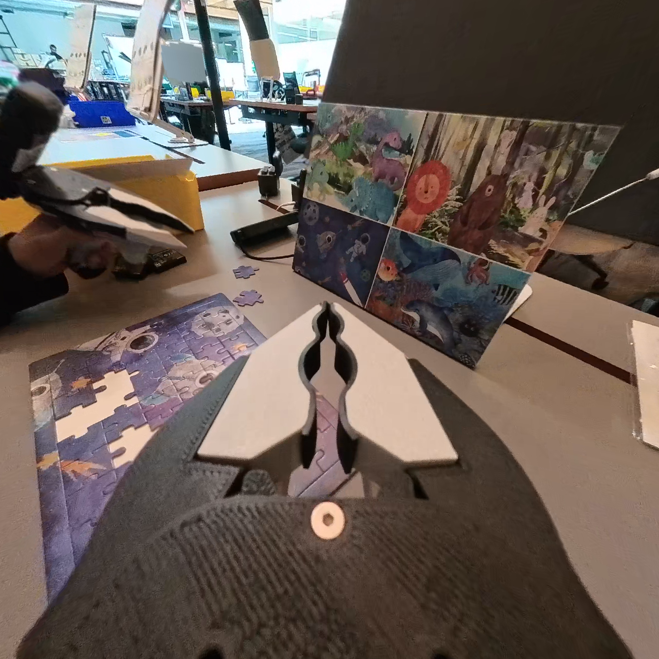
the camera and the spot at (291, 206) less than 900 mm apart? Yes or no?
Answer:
yes
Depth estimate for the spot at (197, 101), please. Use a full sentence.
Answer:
The spot at (197, 101) has a depth from the camera of 342.4 cm.
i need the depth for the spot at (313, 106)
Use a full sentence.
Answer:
Measured from the camera, the spot at (313, 106) is 202.4 cm away.
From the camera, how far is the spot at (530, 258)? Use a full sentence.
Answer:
The spot at (530, 258) is at a depth of 24.5 cm.
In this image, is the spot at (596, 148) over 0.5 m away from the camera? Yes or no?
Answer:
no
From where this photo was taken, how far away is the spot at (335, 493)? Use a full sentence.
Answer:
The range from the camera to the spot at (335, 493) is 20.8 cm.
